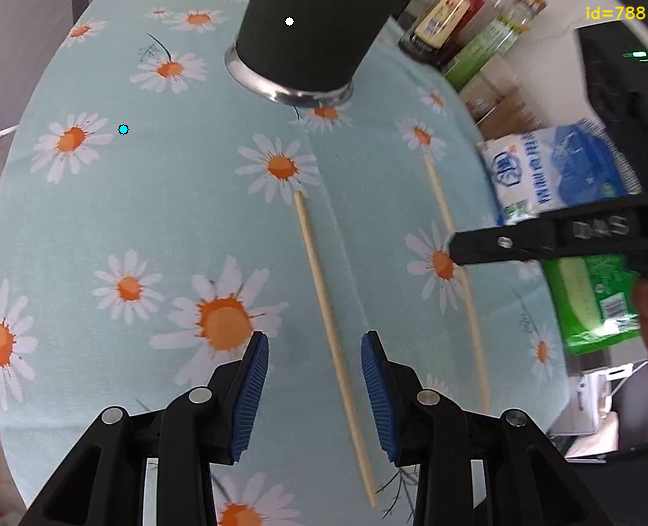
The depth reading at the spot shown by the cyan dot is 15 cm.
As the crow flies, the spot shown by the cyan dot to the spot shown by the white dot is 13 cm.
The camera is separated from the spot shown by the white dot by 15 cm.
